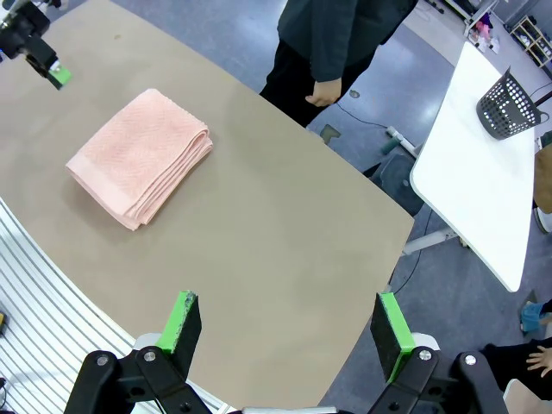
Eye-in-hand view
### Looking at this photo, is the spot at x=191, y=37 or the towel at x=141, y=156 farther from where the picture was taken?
The spot at x=191, y=37

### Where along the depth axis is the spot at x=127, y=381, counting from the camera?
0.3 feet

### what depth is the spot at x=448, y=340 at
5.4 feet

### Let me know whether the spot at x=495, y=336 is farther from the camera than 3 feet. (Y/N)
Y

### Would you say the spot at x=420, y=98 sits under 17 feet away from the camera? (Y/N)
Y

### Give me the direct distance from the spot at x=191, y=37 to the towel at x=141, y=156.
5.6 feet

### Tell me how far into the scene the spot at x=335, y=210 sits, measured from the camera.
2.3 feet

